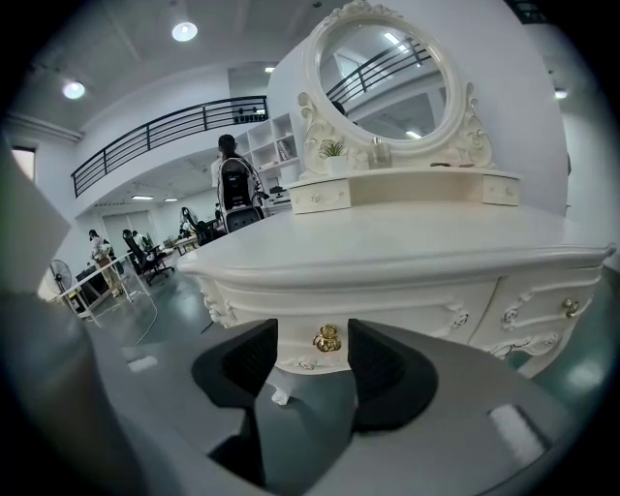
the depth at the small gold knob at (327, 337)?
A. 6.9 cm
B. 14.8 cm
B

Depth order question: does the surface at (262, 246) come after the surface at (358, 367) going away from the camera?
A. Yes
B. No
A

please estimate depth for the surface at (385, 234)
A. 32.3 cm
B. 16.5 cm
B

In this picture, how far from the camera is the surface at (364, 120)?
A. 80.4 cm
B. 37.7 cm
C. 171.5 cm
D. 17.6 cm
B

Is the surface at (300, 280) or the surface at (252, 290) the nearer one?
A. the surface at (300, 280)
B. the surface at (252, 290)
A

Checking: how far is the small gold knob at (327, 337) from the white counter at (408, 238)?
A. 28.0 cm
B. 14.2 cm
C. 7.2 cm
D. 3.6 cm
B

